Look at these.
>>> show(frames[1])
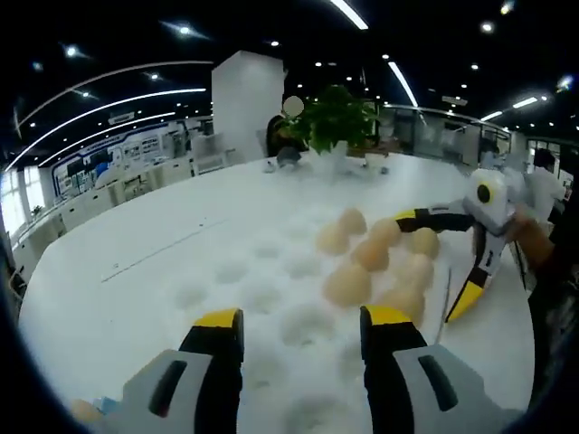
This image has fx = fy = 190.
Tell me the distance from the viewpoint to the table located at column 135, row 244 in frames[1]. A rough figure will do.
29cm

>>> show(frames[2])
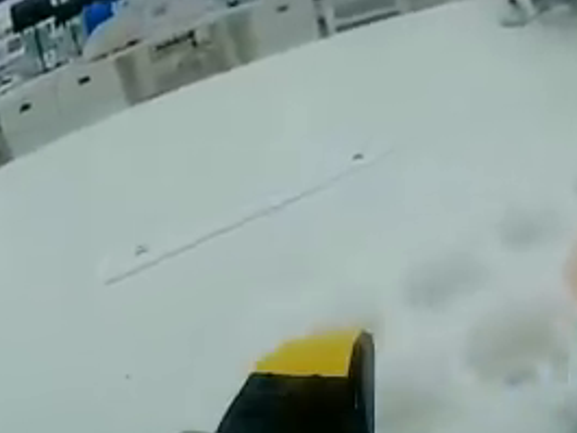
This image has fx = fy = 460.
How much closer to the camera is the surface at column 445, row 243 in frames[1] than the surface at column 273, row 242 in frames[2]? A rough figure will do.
12cm

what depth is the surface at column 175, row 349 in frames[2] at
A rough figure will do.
26cm

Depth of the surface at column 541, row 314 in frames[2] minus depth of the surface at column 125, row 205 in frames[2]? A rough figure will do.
-31cm

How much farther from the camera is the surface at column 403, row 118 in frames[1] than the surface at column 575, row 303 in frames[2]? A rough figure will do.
424cm

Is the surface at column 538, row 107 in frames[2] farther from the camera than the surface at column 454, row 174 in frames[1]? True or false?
false

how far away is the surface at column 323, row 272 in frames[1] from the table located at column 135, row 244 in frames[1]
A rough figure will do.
38cm

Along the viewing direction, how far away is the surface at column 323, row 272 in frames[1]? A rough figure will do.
18cm

